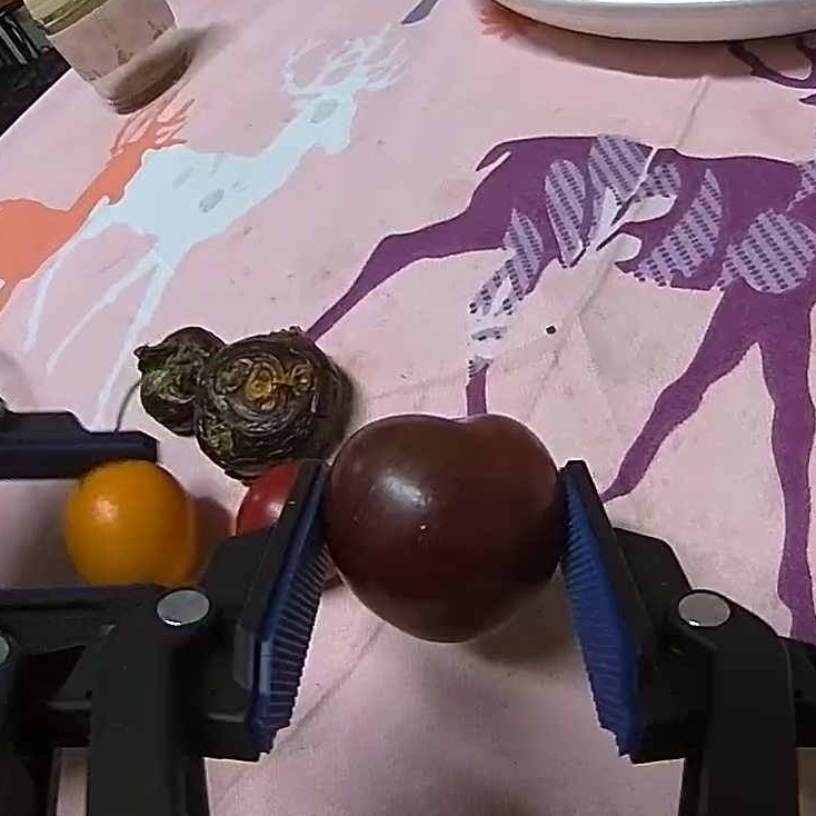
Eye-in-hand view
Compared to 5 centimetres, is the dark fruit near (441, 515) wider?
no

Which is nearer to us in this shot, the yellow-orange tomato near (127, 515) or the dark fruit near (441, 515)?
the dark fruit

